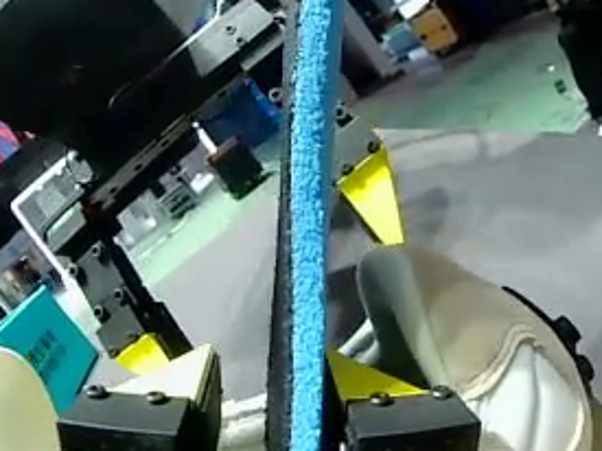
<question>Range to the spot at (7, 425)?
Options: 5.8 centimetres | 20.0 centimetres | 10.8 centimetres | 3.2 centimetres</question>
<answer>10.8 centimetres</answer>
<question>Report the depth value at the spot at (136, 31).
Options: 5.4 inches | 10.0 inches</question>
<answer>5.4 inches</answer>
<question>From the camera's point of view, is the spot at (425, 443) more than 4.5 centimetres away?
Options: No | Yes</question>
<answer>Yes</answer>
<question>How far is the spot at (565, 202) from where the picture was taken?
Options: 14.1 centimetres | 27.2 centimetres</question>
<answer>27.2 centimetres</answer>
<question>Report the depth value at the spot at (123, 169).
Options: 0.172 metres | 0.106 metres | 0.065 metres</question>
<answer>0.172 metres</answer>
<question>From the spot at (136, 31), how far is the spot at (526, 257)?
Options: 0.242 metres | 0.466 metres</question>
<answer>0.242 metres</answer>
